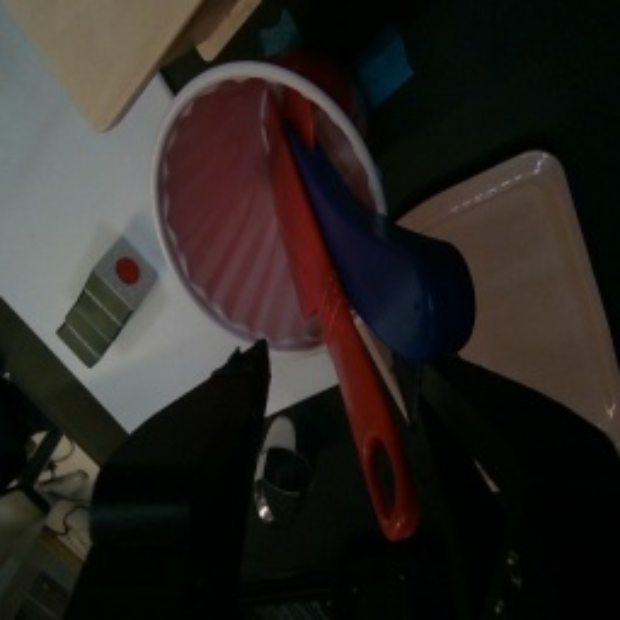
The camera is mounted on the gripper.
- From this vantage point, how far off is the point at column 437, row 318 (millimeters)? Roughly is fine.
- 90 mm.
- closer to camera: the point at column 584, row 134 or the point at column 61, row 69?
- The point at column 61, row 69.
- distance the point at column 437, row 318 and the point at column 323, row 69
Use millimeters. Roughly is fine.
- 115 mm.
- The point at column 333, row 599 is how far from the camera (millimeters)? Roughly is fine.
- 477 mm.
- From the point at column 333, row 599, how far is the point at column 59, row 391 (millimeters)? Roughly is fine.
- 386 mm.
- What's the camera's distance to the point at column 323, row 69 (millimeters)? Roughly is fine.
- 167 mm.
